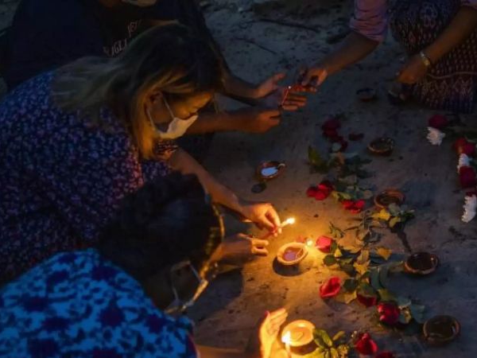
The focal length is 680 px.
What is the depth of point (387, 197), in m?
4.01
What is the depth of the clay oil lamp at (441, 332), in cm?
310.9
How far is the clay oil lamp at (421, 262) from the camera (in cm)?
348.0
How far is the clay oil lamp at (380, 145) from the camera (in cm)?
440.2
